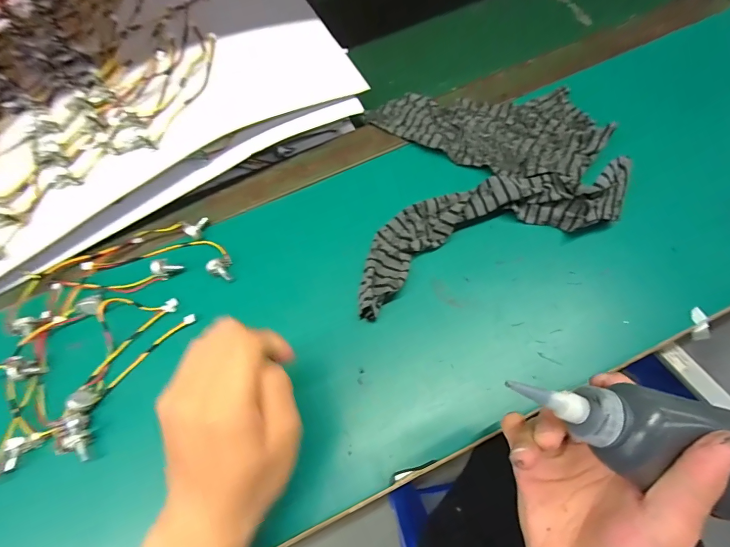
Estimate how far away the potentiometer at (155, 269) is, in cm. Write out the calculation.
Endpoints: (54, 290), (176, 264)
Real size ≈ 12.1 cm
Size in the image = √((176 − 54)² + (290 − 264)²) = 125 px
Focal length ≈ 350 px
Distance = focal length × real size / size in the image = 350 × 12.1 / 125 = 33.9 cm
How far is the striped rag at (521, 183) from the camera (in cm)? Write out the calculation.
Endpoints: (363, 270), (629, 160)
Real size ≈ 29.0 cm
Size in the image = √((629 − 363)² + (270 − 160)²) = 288 px
Distance = focal length × real size / size in the image = 350 × 29.0 / 288 = 35.2 cm
